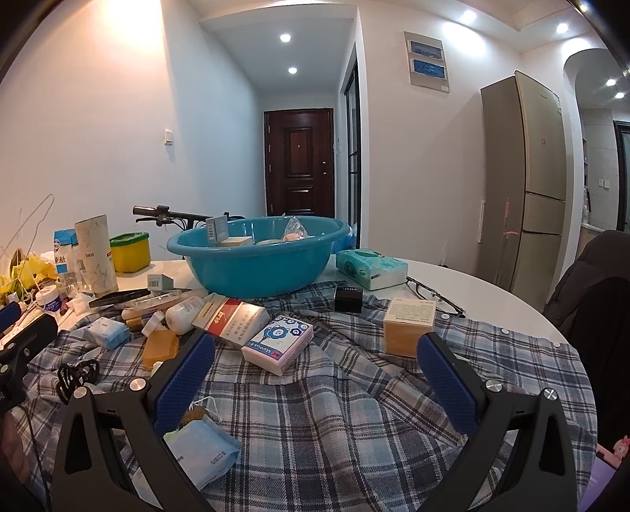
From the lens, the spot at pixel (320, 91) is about 322.7 cm away.
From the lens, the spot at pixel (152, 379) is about 6.4 cm away.
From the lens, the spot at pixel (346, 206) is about 325.4 cm away.
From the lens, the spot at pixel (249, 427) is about 16.1 cm away.
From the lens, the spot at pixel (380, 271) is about 40.2 cm away.
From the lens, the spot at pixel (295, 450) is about 14.3 cm away.
